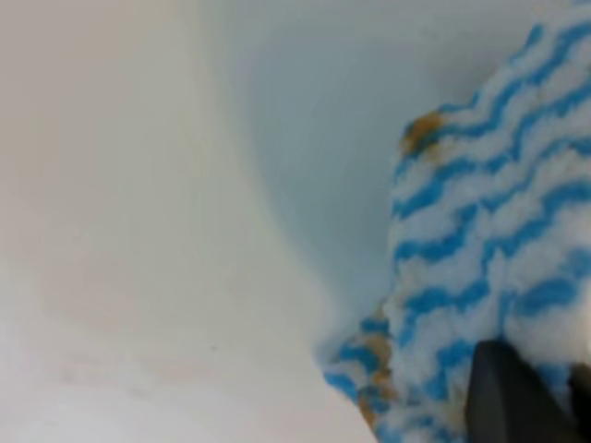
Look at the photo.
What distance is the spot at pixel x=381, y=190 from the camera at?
The spot at pixel x=381, y=190 lies at roughly 0.205 m from the camera.
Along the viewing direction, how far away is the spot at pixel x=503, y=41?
The distance from the camera to the spot at pixel x=503, y=41 comes out to 0.194 m.
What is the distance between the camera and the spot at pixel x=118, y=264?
Measured from the camera, the spot at pixel x=118, y=264 is 0.210 m away.
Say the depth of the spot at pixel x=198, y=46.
Seen from the camera, the spot at pixel x=198, y=46 lies at a depth of 0.191 m.
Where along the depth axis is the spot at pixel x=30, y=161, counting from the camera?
The z-distance from the camera to the spot at pixel x=30, y=161 is 0.199 m.
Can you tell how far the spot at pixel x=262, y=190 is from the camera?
Measured from the camera, the spot at pixel x=262, y=190 is 0.204 m away.
